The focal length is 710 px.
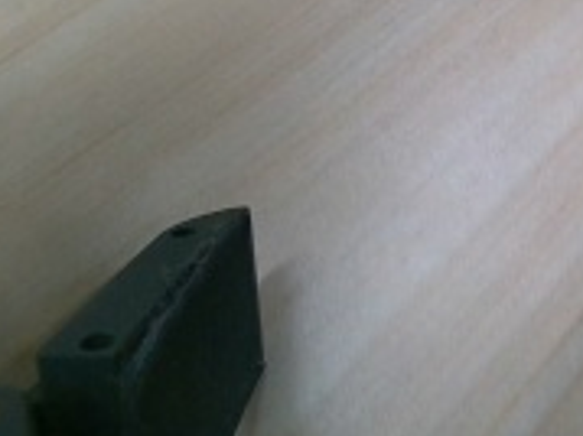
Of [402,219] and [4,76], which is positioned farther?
[4,76]

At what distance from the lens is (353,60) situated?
12.8 centimetres

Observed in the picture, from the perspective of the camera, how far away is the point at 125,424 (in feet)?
0.212

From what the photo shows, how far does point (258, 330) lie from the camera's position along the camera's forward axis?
0.329ft

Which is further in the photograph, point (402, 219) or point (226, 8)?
point (226, 8)

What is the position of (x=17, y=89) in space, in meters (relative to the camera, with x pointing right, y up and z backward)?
(-0.046, 0.022, -0.133)

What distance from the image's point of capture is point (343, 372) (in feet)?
0.342

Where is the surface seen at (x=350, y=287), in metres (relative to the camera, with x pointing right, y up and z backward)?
(0.009, -0.011, -0.110)

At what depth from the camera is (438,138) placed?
0.390 feet

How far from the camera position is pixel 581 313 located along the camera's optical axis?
0.102 meters

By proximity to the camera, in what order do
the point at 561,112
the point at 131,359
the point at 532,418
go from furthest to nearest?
the point at 561,112 > the point at 532,418 > the point at 131,359

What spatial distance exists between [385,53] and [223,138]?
0.033 metres

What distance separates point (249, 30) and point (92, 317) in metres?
0.078

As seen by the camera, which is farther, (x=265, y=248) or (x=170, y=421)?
(x=265, y=248)

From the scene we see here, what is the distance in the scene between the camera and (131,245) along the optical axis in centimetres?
11.8

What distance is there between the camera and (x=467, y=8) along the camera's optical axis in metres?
0.130

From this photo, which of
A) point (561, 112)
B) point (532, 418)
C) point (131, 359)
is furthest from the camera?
point (561, 112)

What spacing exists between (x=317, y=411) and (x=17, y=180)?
0.062 meters

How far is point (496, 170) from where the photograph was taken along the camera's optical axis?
0.376ft

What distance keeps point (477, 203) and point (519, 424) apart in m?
0.036

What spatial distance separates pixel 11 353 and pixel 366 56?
0.074 metres

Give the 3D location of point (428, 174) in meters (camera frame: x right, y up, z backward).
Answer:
(0.023, 0.007, -0.116)
